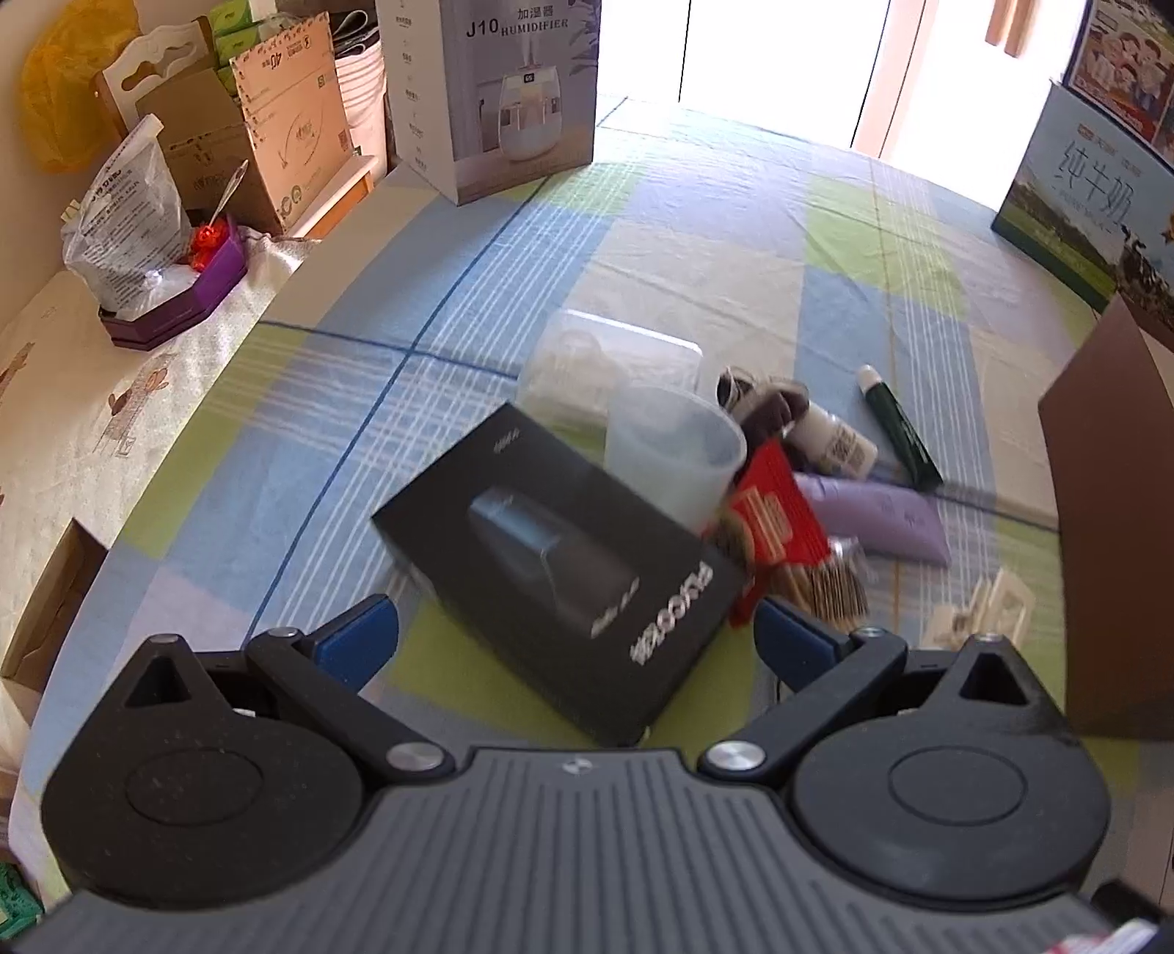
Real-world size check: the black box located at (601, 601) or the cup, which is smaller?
cup

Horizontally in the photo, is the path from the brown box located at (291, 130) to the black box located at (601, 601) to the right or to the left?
right

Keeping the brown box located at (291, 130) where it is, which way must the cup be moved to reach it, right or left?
left

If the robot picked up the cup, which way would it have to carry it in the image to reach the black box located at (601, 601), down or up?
down

